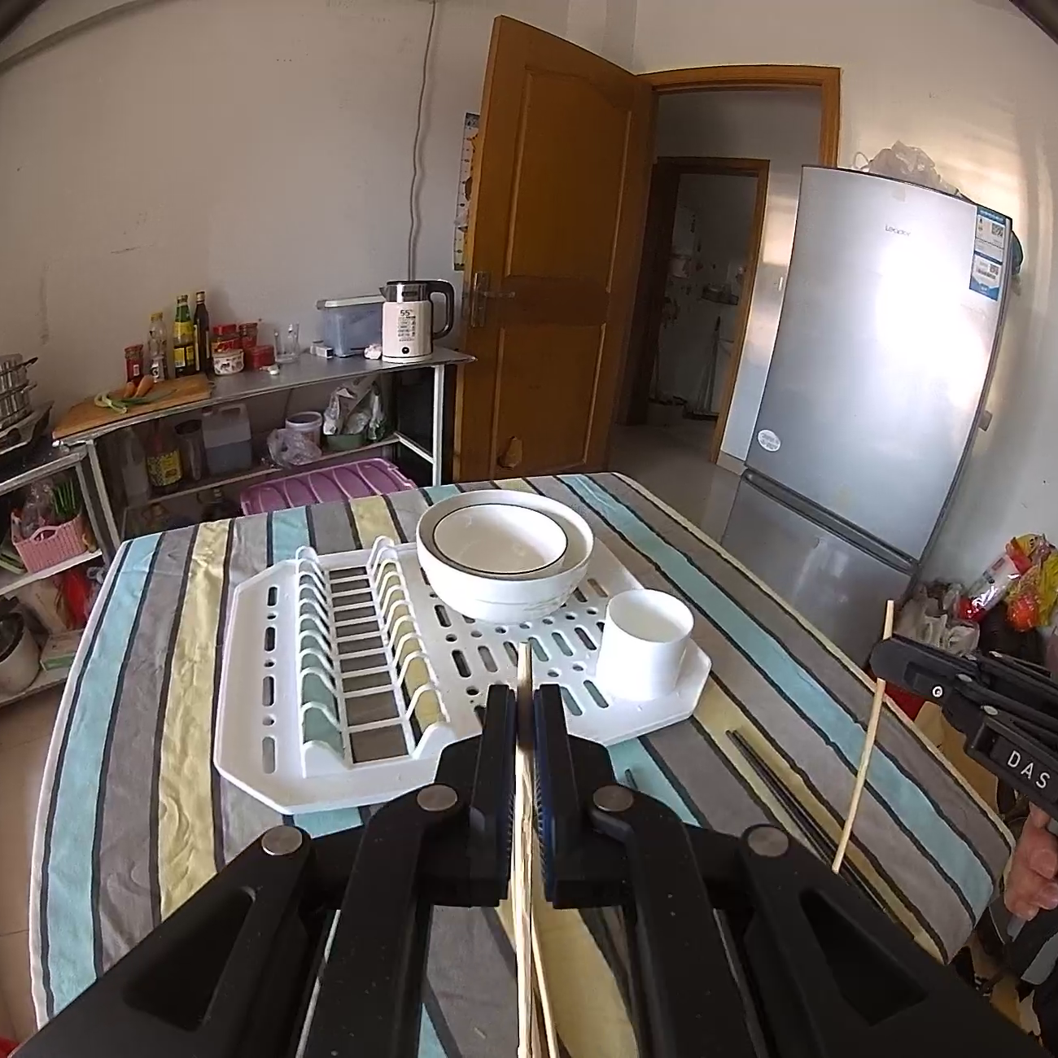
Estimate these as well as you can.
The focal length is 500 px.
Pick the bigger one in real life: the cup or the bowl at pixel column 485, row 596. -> The bowl.
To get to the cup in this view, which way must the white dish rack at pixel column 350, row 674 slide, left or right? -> Right.
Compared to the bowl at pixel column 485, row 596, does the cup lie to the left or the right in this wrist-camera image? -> Right.
